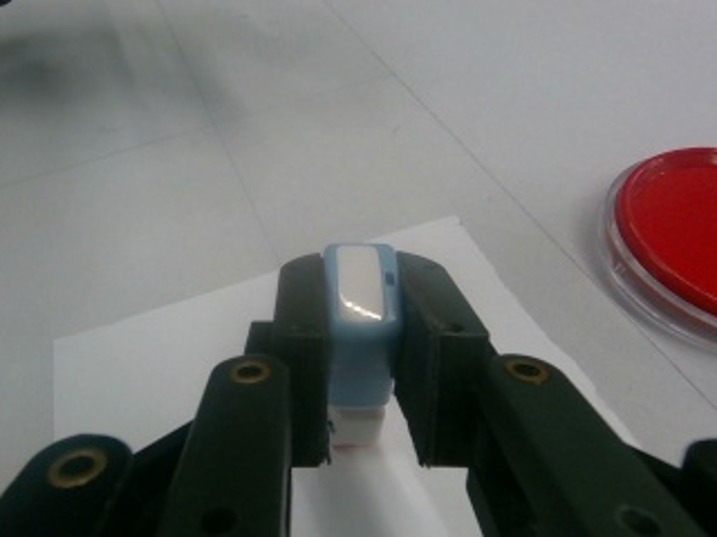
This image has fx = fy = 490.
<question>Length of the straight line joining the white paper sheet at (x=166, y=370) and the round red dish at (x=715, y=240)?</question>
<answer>17.6 cm</answer>
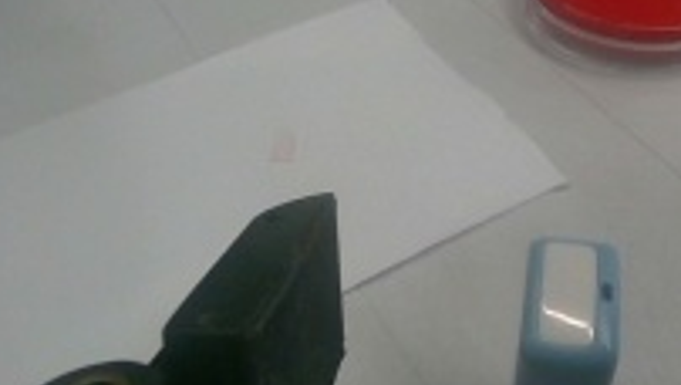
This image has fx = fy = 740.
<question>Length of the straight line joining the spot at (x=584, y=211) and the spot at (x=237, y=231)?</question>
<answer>9.3 cm</answer>
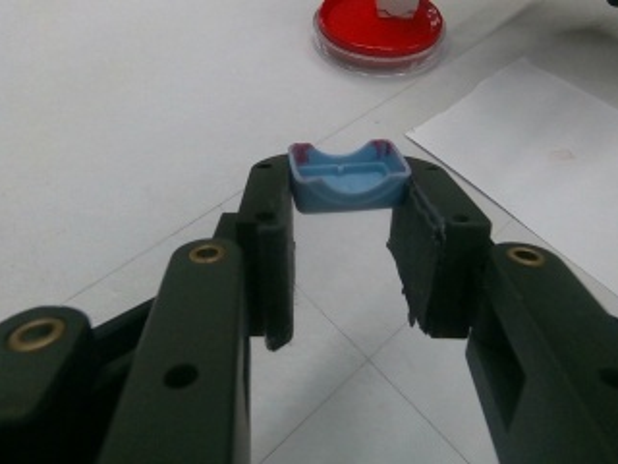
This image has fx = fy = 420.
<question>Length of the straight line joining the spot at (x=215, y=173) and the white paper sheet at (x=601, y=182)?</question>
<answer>18.5 cm</answer>
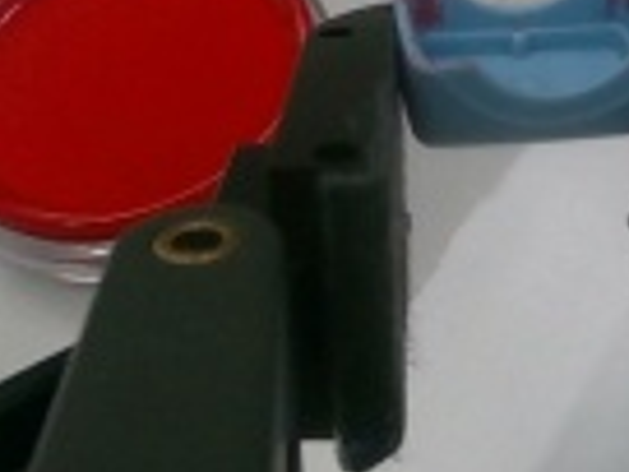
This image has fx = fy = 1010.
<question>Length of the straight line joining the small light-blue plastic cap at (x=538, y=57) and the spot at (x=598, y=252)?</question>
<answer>10.1 cm</answer>
